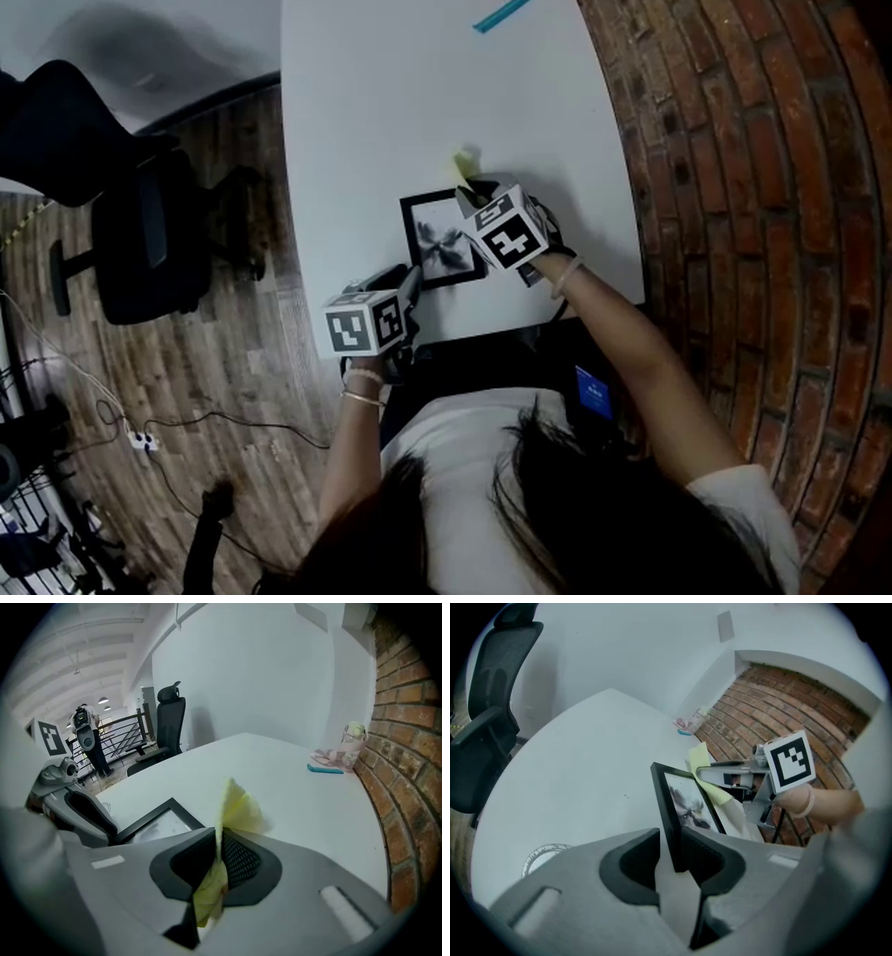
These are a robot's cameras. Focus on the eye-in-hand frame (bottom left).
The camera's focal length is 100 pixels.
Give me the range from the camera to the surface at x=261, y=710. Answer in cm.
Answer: about 55.5 cm
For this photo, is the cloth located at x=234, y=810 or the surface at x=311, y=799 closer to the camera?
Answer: the cloth located at x=234, y=810
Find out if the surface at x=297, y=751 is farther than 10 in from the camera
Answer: yes
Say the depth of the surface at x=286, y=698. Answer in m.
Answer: about 0.429 m
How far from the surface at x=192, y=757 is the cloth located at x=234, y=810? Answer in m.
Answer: about 0.245 m
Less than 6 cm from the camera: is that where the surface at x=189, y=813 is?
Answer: no
